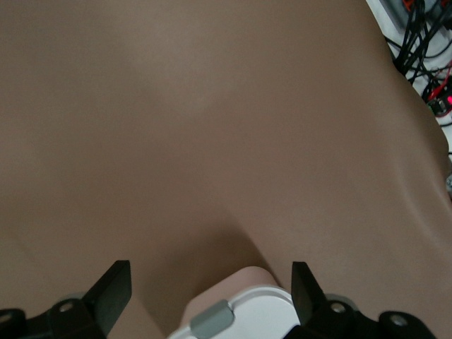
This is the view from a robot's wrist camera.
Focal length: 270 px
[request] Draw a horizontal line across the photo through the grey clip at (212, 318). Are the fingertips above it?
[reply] yes
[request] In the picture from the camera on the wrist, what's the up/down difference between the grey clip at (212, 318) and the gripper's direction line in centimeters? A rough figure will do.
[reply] 17 down
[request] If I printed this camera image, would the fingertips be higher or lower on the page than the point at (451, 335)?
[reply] higher
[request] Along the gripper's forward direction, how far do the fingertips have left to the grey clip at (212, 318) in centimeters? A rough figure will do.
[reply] 21
